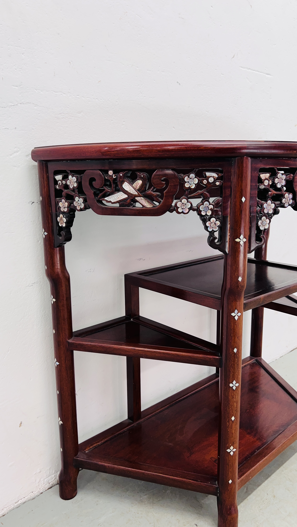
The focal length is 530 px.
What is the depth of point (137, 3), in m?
1.34
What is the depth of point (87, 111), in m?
1.30
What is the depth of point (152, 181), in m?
1.04
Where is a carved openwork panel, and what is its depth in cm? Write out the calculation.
Location: (138, 196)
Edge pixels: (51, 194), (221, 197)
Size in the image = √((221 − 51)² + (197 − 194)²) = 170 px
Physical size ≈ 34.0 cm
Distance from the camera = focal length × physical size / size in the image = 530 × 34.0 / 170 = 106.0 cm
